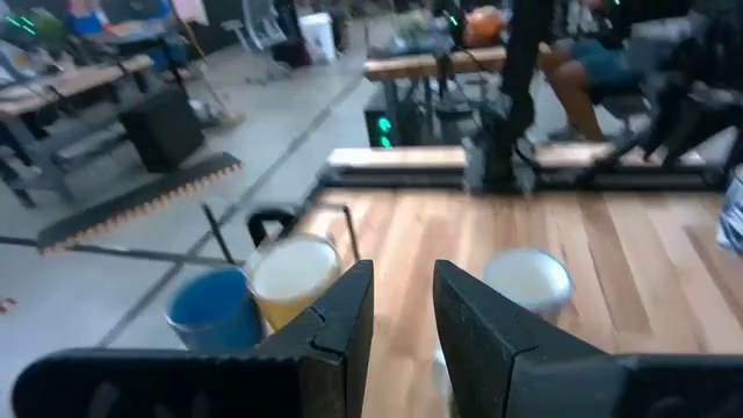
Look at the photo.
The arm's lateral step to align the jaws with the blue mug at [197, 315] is 20.0 cm to the left.
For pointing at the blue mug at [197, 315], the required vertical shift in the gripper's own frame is down.
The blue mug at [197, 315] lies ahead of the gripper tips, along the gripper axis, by 24.3 cm.
